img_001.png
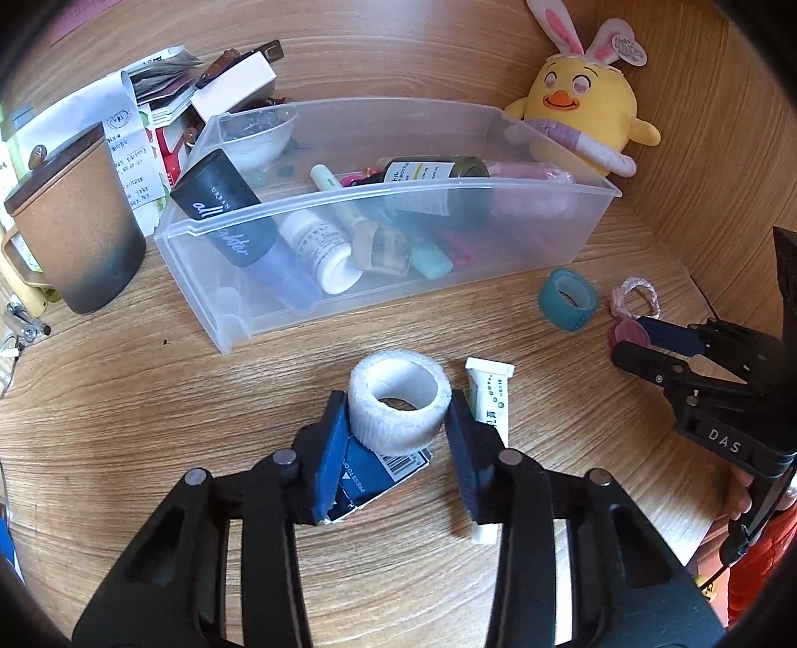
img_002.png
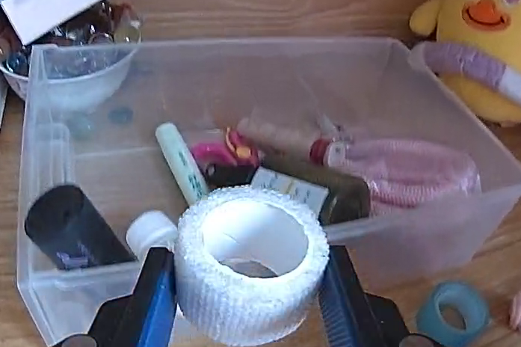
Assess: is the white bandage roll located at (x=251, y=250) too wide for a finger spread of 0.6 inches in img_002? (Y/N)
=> Y
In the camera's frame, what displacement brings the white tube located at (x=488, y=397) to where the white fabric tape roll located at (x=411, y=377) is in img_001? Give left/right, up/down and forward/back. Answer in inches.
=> 1.4 inches left / 0.4 inches up / 0.2 inches back
